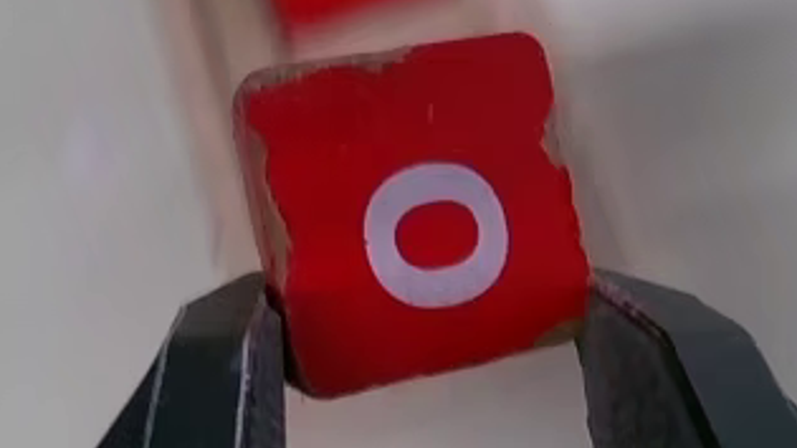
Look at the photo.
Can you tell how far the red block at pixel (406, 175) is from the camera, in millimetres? 96 mm.
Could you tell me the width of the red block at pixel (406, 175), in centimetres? 3.1 cm.
